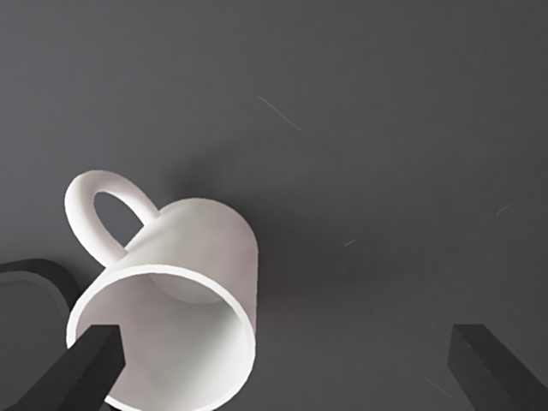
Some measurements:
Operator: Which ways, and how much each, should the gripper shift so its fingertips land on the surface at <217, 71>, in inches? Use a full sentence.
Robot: Seen from the gripper's frame, the fingertips reach the surface at <217, 71> by moving 1.4 inches to the left, 3.4 inches up and 4.3 inches forward.
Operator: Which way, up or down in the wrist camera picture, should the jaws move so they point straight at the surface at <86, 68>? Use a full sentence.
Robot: In the wrist camera image, pointing straight at the surface at <86, 68> requires the gripper to move up.
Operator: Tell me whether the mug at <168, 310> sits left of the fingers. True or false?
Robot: true
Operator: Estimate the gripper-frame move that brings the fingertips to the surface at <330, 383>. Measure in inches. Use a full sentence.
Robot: Reaching the surface at <330, 383> means the fingers travel 1.4 inches to the right, 4.8 inches down and 4.5 inches forward.
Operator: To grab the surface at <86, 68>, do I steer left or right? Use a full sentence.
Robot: To reach the surface at <86, 68>, the hand has to go left.
